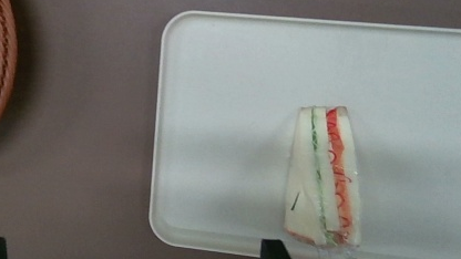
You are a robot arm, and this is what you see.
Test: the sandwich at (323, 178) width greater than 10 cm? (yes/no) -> no
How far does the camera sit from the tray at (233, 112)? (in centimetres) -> 47.0 cm
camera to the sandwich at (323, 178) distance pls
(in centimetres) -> 40.9 cm
